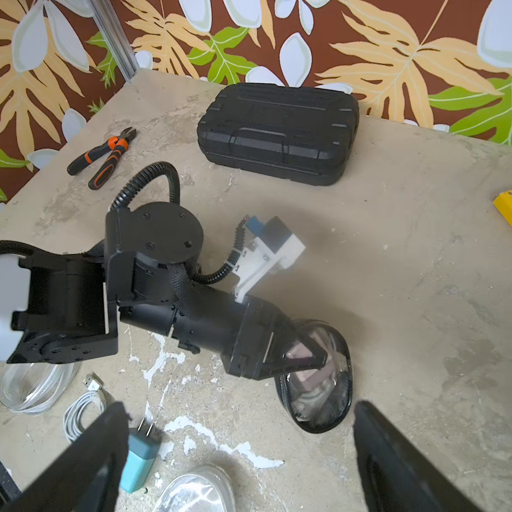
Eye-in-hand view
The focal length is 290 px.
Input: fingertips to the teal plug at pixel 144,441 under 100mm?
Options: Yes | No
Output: No
